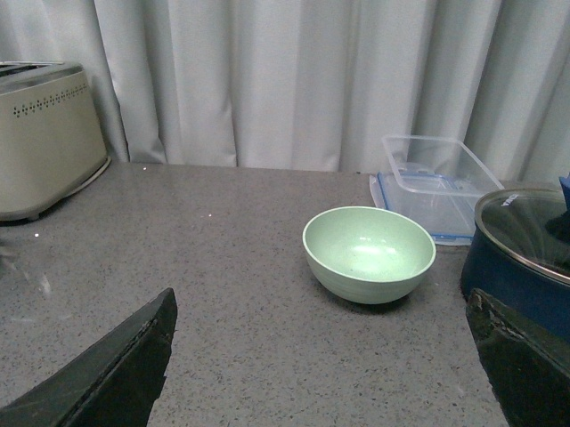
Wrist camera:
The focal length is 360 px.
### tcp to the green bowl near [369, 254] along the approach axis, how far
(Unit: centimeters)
about 27.0 cm

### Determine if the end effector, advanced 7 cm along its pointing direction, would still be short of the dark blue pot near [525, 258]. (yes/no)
yes

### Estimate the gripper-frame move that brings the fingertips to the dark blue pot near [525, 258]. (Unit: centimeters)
18.9 cm to the right, 10.4 cm down, 15.9 cm forward

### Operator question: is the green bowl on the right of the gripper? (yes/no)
yes

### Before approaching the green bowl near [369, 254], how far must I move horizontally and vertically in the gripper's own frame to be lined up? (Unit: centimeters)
9.1 cm to the right, 18.1 cm down

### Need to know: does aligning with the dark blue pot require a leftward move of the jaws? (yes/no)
no

